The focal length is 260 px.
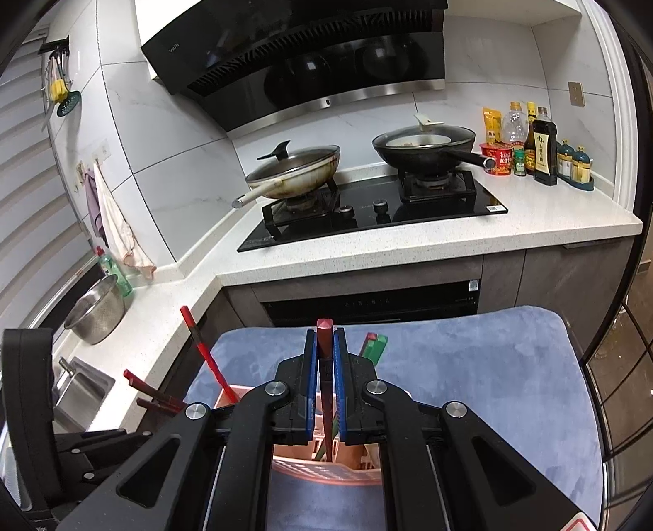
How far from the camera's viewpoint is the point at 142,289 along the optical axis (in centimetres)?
74.1

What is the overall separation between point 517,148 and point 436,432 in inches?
39.86

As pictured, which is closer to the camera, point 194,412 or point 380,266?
point 194,412

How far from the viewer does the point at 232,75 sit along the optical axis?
66.0 centimetres

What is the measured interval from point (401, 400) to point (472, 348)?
33.9 centimetres

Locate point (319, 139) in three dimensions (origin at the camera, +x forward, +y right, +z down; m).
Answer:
(0.954, -0.030, -0.510)

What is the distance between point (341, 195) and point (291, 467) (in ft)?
2.718

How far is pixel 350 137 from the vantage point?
92.9 cm

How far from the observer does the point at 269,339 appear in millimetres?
477

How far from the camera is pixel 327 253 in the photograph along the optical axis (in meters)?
0.579

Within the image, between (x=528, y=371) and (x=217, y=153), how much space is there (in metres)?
1.141

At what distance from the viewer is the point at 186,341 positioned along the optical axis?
51.2cm

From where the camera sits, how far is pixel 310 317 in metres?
0.702

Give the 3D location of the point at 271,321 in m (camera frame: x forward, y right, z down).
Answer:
(0.743, -0.163, 0.166)

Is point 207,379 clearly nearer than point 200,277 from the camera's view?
Yes

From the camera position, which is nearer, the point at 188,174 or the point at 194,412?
the point at 194,412

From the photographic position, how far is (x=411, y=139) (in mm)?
749
